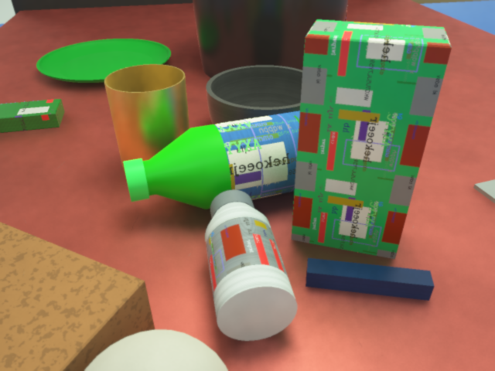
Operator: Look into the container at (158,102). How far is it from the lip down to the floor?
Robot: 7.4 cm
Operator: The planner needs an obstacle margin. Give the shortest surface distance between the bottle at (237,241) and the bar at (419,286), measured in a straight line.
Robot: 1.7 cm
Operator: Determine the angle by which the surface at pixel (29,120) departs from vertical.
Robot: 1 degree
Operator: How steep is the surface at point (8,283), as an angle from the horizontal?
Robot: 0 degrees
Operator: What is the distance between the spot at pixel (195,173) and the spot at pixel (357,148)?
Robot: 11.1 cm
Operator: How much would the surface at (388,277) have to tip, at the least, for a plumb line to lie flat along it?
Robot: 89 degrees
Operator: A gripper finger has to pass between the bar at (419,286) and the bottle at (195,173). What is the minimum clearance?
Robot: 6.7 cm
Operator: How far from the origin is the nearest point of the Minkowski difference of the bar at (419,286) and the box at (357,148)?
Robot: 2.0 cm
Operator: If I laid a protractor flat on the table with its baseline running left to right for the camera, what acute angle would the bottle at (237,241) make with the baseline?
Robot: 80 degrees
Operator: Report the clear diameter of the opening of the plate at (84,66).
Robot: 17.6 cm
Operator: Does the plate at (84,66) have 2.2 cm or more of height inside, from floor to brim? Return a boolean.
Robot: False
